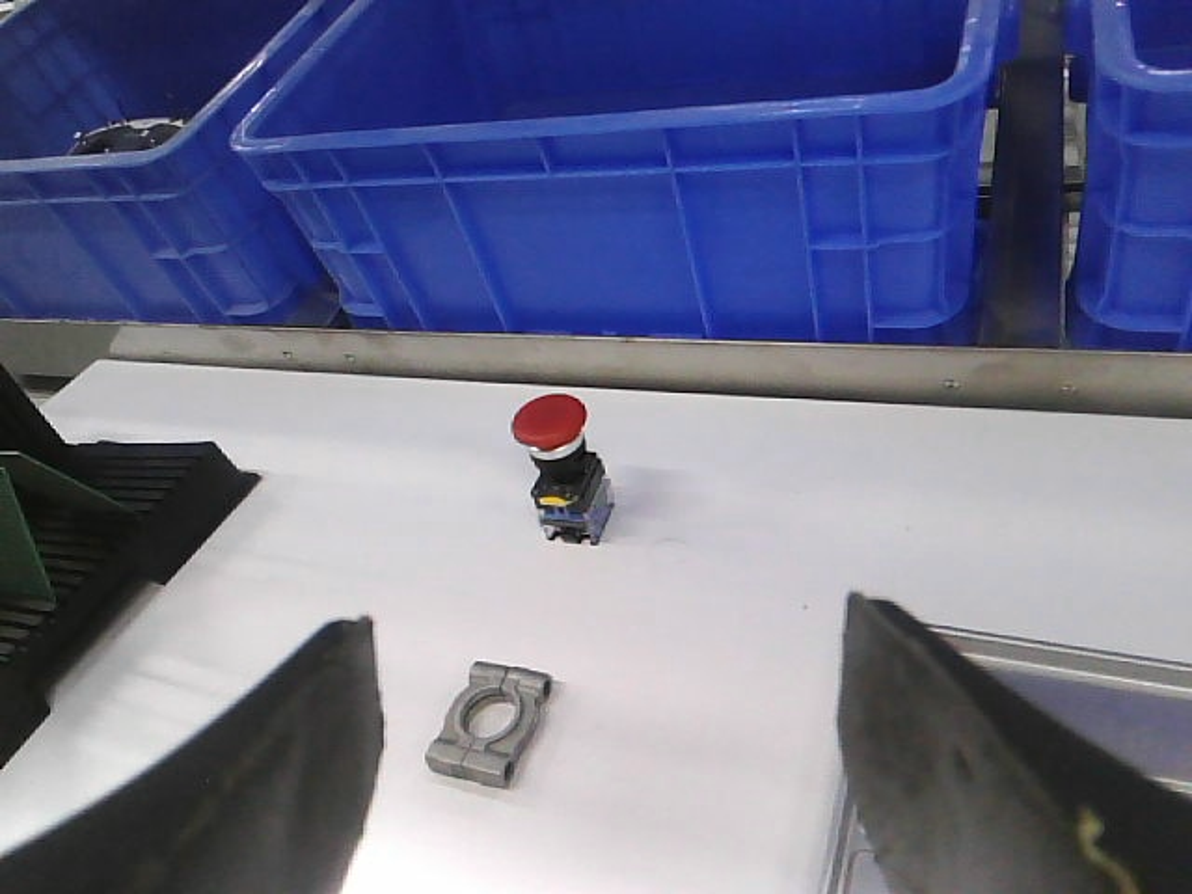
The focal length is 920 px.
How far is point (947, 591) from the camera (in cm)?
41.3
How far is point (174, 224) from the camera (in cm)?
63.2
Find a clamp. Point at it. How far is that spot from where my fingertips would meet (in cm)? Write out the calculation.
Where the fingertips would meet: pixel (613, 677), depth ≈ 11.7 cm
Clamp: pixel (481, 758), depth ≈ 38.4 cm
Forward = object depth − fingertip depth = 38.4 − 11.7 = 26.7 cm
Right of the fingertips ≈ -4.8 cm
Down from the fingertips ≈ 10.7 cm
Straight-line distance = √(forward² + right² + down²) = √(26.7² + (-4.8)² + 10.7²) = 29.2 cm
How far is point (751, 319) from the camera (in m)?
0.530
